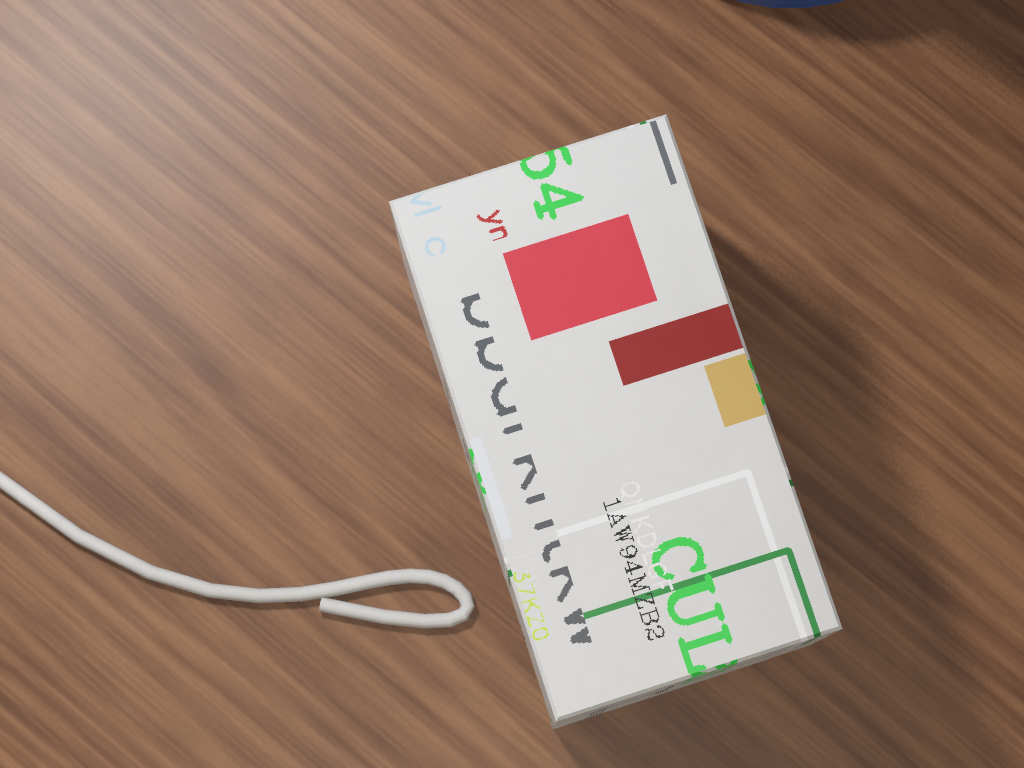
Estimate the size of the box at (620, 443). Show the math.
Physical span ≈ 12.6 cm
Edges: (528, 158), (698, 681)
Span in the image = √((698 − 528)² + (681 − 158)²) = 550 px
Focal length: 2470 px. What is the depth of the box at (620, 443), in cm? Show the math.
Distance = focal length × physical span / span in the image = 2470 × 12.6 / 550 = 56.6 cm
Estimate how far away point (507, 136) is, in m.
0.652
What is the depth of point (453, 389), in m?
0.565
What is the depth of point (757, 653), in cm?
55.5
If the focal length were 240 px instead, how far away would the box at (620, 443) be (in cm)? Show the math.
Distance = focal length × physical span / span in the image = 240 × 12.6 / 550 = 5.5 cm
